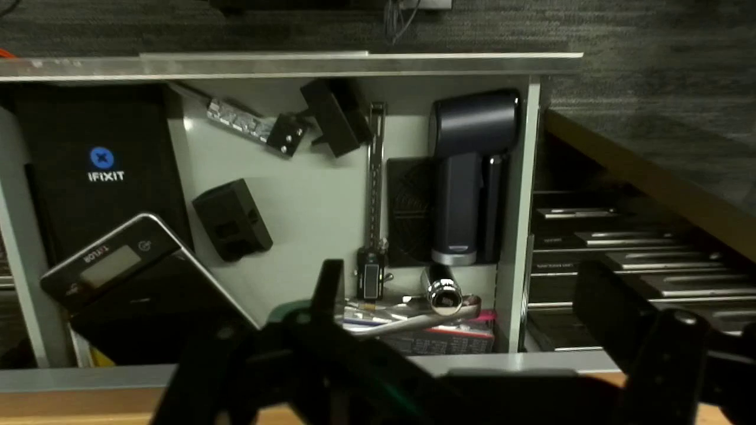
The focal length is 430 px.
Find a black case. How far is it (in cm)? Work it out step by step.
Pixel: (103, 194)
Endpoints: (30, 181), (173, 153)
Span in the image = √((173 − 30)² + (181 − 153)²) = 146 px
Actual span ≈ 14.0 cm
Distance = focal length × actual span ÷ span in the image = 430 × 14.0 ÷ 146 = 41.2 cm
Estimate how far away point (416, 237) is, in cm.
48.5
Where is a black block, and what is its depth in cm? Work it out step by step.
Pixel: (231, 219)
Endpoints: (216, 187), (247, 255)
Span in the image = √((247 − 216)² + (255 − 187)²) = 75 px
Actual span ≈ 7.9 cm
Distance = focal length × actual span ÷ span in the image = 430 × 7.9 ÷ 75 = 45.3 cm
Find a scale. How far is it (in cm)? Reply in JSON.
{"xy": [147, 283], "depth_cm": 45.5}
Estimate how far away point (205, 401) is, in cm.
8.4
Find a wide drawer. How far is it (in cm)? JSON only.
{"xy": [354, 66], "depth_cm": 37.2}
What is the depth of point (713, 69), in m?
1.243
